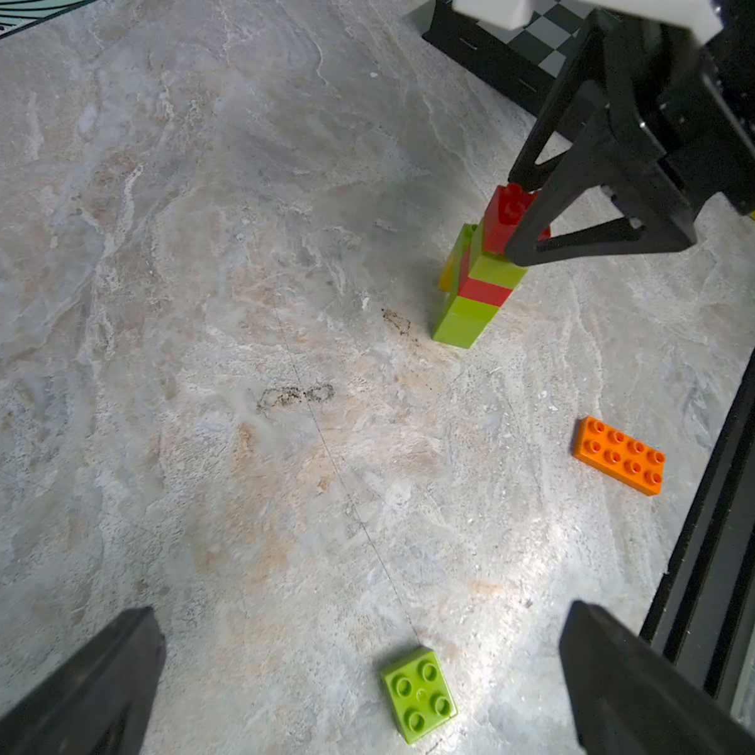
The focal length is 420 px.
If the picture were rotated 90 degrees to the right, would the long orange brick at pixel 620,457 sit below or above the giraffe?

below

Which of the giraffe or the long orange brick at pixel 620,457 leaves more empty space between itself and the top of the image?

the long orange brick

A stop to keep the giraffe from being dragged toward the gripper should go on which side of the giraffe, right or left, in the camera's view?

left

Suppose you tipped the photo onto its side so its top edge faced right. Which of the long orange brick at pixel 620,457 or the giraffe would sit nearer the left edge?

the long orange brick

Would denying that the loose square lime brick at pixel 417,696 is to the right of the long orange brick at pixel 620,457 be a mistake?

no

